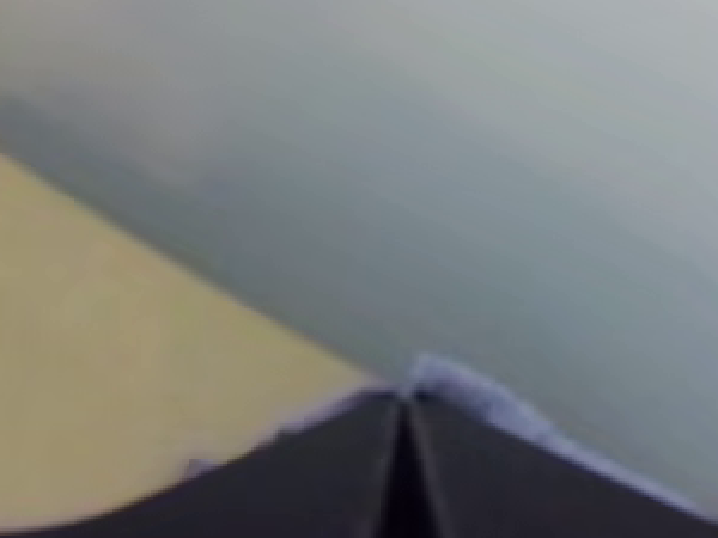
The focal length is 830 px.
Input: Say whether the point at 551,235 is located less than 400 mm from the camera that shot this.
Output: No
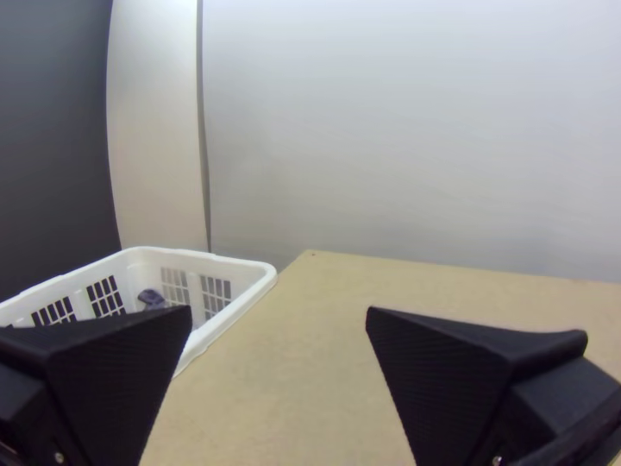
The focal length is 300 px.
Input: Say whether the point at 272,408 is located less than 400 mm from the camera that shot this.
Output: Yes
